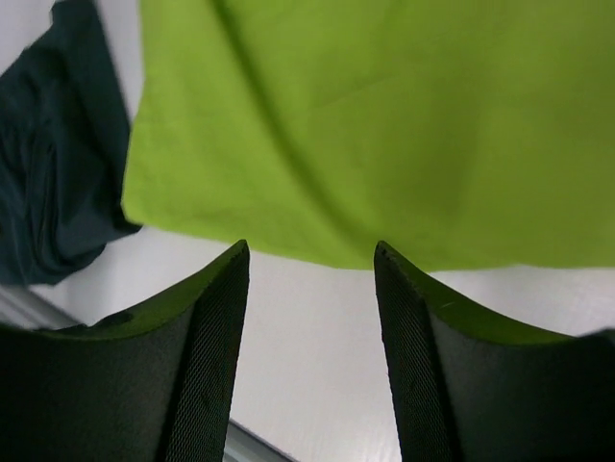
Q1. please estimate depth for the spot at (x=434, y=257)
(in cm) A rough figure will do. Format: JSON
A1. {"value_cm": 26}

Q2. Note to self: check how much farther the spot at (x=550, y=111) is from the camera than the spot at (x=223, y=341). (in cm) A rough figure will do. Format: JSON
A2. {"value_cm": 11}

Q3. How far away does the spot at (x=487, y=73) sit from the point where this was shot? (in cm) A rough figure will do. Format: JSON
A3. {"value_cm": 24}

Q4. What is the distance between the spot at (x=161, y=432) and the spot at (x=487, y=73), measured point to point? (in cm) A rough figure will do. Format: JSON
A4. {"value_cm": 26}

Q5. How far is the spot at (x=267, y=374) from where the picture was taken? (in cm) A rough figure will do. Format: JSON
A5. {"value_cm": 33}

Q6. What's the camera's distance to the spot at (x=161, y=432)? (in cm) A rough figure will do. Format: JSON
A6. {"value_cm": 7}

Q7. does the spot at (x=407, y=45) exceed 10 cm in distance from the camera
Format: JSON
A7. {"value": true}

